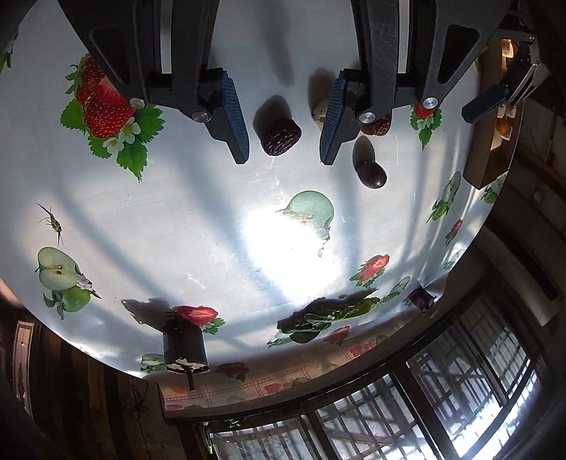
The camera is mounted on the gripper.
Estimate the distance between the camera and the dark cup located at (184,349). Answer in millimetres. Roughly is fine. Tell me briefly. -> 205mm from the camera.
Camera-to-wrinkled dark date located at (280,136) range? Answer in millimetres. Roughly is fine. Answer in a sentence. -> Its depth is about 129mm.
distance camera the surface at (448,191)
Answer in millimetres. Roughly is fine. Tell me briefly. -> Roughly 275mm from the viewpoint.
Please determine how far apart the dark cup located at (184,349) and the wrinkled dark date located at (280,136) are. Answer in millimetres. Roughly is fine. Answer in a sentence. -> They're about 255mm apart.
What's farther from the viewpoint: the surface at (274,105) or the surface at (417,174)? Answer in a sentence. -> The surface at (417,174) is deeper.
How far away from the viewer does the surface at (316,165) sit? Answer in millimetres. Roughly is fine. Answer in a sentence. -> It's roughly 169mm from the lens.
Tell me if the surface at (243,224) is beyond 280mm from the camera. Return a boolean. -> False
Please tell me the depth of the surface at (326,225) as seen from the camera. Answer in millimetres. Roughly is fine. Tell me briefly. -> Roughly 213mm from the viewpoint.
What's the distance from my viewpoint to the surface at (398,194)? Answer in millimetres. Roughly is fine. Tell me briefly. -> Roughly 226mm from the viewpoint.
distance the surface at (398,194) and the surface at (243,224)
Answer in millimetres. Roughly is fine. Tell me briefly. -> Looks like 174mm.
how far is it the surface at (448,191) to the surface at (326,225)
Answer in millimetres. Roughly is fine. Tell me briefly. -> About 232mm.
